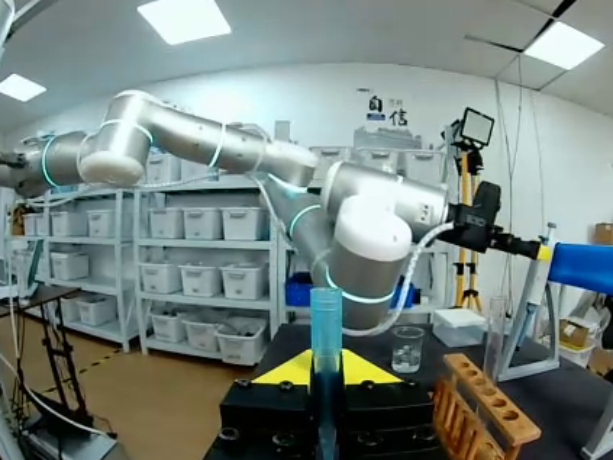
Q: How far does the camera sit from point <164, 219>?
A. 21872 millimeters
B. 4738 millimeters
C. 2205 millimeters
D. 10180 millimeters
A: C.
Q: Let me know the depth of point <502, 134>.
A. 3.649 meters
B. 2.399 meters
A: B.
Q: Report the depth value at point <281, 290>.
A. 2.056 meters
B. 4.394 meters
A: A.
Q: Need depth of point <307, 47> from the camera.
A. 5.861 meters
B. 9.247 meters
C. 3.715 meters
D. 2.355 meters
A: D.
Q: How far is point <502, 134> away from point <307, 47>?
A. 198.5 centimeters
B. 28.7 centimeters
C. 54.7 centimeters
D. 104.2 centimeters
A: A.
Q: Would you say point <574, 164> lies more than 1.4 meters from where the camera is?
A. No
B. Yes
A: B.
